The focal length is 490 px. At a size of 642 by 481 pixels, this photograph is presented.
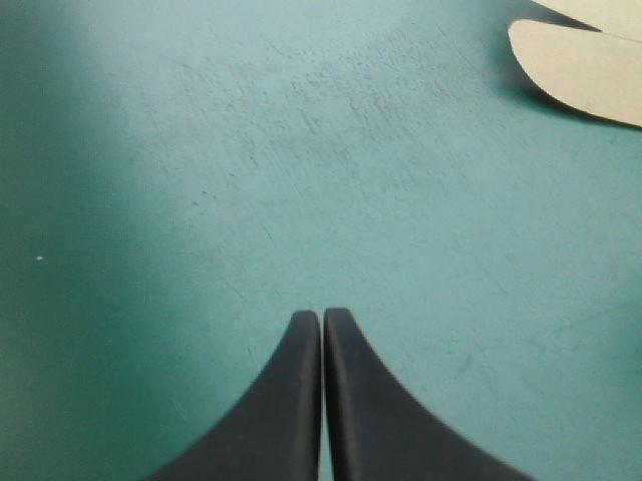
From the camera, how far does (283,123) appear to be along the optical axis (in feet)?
1.552

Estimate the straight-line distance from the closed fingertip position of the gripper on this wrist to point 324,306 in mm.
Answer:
239

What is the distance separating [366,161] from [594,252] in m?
0.195

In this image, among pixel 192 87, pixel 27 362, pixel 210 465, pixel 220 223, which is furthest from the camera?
pixel 192 87

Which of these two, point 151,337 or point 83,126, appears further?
point 83,126

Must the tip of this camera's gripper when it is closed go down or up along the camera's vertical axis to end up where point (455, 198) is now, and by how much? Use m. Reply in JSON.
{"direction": "up", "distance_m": 0.046}

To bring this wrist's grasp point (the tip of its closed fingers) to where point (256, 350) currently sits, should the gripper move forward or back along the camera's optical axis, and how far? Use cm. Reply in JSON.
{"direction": "forward", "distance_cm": 21.6}

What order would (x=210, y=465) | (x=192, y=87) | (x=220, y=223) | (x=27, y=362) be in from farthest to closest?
(x=192, y=87) → (x=220, y=223) → (x=27, y=362) → (x=210, y=465)

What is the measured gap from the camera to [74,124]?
0.469m

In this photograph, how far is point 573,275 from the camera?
1.232ft

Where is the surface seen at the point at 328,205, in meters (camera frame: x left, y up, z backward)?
(-0.010, 0.008, -0.414)

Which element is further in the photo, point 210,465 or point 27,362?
point 27,362

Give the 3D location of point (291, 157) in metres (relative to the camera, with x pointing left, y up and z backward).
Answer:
(0.023, 0.052, -0.447)

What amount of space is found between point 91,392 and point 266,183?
0.204 m

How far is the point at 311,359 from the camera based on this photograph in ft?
0.302

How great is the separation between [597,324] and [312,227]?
216mm

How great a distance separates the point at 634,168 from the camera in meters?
0.442

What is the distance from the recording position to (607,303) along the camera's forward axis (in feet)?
1.186

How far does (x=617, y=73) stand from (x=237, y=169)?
1.279 feet

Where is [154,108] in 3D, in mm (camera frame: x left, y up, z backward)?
(157, 104, -484)

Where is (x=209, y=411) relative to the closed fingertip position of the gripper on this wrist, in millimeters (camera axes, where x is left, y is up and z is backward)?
(69, -91, -193)

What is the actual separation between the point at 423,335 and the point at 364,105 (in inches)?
9.57

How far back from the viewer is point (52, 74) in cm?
51.5

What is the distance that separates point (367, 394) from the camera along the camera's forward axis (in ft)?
0.261

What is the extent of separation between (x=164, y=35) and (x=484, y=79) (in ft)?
1.151

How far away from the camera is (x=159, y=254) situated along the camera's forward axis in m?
0.383
